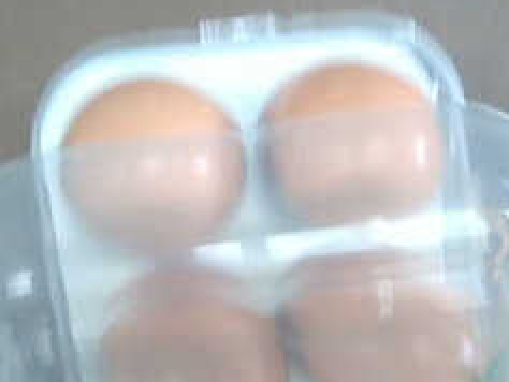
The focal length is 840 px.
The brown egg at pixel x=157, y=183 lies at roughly 0.183m from the camera.
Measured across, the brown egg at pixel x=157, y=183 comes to 0.041m.
